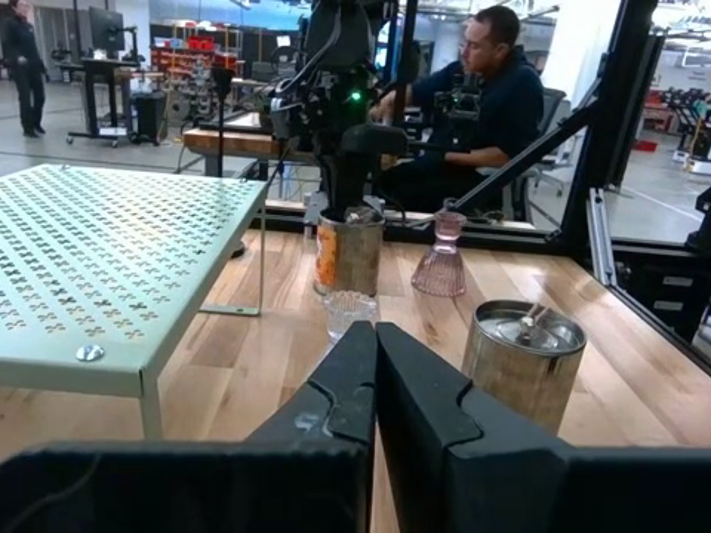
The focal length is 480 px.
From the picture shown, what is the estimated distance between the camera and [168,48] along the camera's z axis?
3739 mm

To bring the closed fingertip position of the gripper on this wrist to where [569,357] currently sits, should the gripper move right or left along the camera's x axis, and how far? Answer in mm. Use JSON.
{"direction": "right", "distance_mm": 130}

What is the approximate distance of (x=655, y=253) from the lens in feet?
3.076

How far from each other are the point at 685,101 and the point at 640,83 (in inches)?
147.79

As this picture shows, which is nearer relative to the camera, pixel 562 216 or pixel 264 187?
pixel 264 187

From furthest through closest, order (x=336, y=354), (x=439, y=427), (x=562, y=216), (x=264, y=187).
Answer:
(x=562, y=216) → (x=264, y=187) → (x=336, y=354) → (x=439, y=427)

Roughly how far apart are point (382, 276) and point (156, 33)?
389.0cm

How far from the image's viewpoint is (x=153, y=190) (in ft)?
1.269

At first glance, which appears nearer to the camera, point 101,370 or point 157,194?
point 101,370

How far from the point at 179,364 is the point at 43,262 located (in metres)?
0.210

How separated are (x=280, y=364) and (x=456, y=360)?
0.628 feet

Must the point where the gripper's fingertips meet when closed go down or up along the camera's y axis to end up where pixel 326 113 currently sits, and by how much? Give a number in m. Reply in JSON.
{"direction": "up", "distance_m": 0.177}

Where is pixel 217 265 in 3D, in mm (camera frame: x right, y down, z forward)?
(-81, 0, 278)

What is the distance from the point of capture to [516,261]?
85.6cm

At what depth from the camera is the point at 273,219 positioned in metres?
0.858

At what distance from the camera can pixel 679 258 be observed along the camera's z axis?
944 millimetres

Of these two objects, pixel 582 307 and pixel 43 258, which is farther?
pixel 582 307

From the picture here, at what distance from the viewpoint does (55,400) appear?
346 millimetres

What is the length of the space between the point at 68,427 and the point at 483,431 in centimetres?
35.2

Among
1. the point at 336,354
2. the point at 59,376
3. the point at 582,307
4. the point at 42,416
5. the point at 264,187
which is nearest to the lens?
the point at 336,354

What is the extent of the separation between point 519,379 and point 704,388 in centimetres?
31.8

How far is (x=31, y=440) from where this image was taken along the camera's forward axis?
0.309 m

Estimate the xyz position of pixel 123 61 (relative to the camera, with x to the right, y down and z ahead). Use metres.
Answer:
(-1.896, -1.677, 3.830)

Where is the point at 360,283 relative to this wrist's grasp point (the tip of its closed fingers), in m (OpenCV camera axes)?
(0.000, 0.000, 0.475)

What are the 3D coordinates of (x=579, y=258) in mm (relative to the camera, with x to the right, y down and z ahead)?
(422, -15, 922)

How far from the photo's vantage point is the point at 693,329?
99.4cm

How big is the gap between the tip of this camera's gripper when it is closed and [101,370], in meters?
0.122
